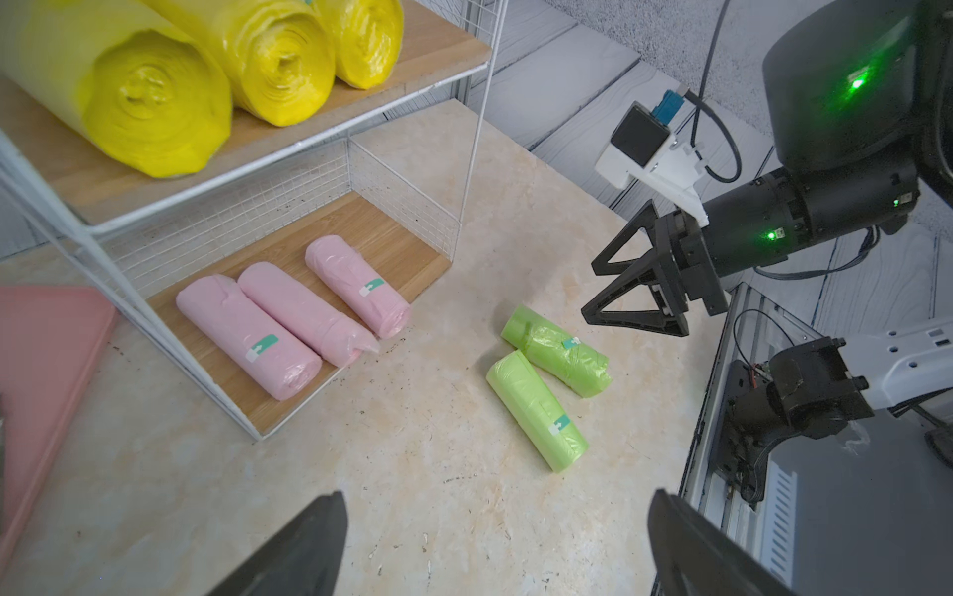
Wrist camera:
(1) How far left or right of the fingertips is the floor yellow roll located at (365, 23)? (Unit: millimeters) Positive means right.
Solution: -67
(2) How far does the hand have to reach forward to get level with the green roll located at (514, 379)? (Unit: millimeters)
Solution: 236
(3) how far sideways is the green roll located at (514, 379) from the tool tip
(Unit: millimeters) Use signs: + is right.
Solution: +29
(4) What's the distance to the floor yellow roll located at (365, 23) from the camera position? (Unit: millimeters)
Solution: 182
